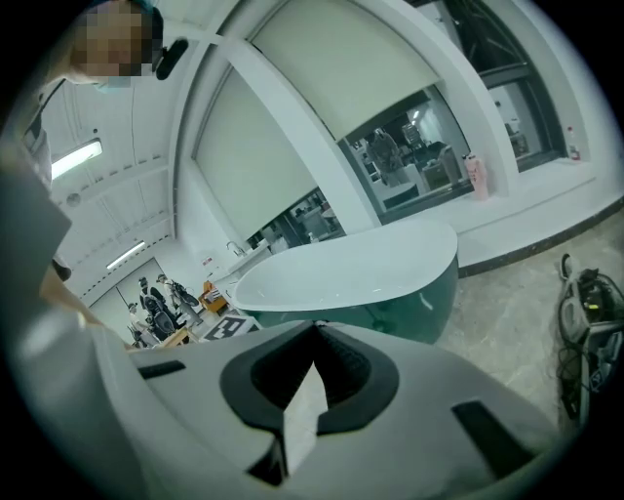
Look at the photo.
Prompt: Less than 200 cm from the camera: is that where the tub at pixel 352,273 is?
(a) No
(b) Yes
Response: b

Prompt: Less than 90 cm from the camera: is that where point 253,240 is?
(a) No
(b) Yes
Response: a

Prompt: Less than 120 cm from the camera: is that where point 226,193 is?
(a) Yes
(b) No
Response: b

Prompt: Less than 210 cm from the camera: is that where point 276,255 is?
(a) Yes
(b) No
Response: a

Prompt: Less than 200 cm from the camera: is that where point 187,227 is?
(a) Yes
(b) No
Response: b

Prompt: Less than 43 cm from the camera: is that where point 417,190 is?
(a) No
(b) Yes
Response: a

